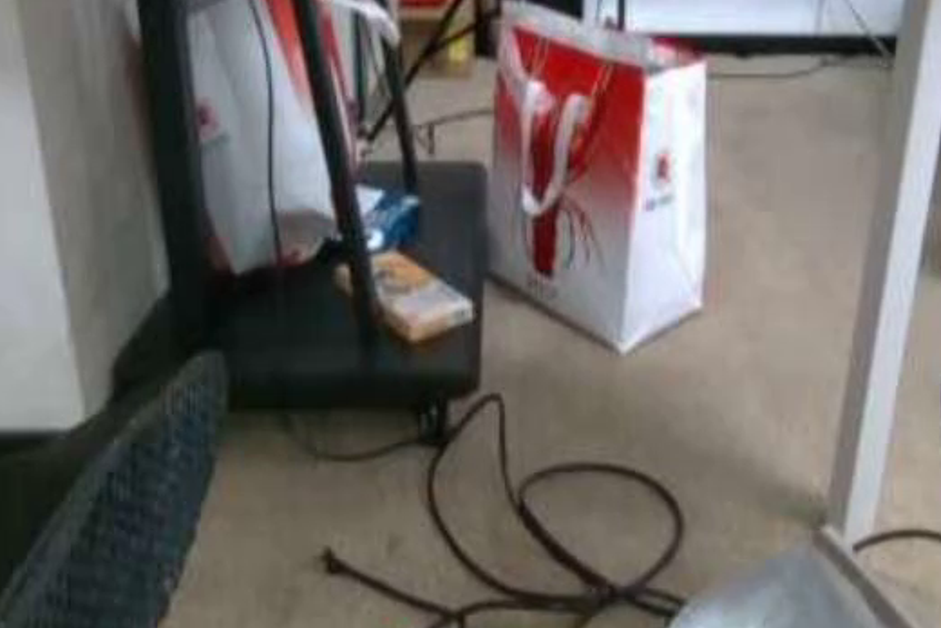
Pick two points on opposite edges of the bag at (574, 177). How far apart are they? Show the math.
Actual size ~ 31.8 cm
Edges: (492, 172), (705, 185)
Size in pixels = sqrt((705 - 492)**2 + (185 - 172)**2) = 213 px
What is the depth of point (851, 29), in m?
2.891
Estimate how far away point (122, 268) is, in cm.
103.3
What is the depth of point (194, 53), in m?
1.039
